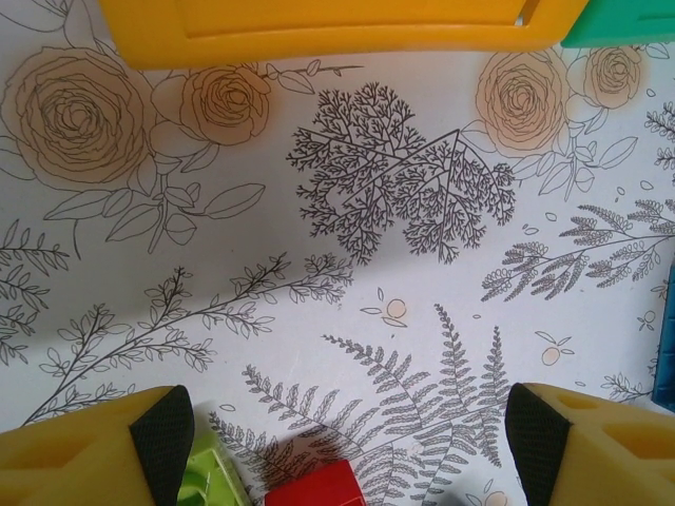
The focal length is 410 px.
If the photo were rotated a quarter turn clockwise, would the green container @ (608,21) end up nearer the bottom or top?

bottom

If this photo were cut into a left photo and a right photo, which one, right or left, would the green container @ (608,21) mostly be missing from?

left

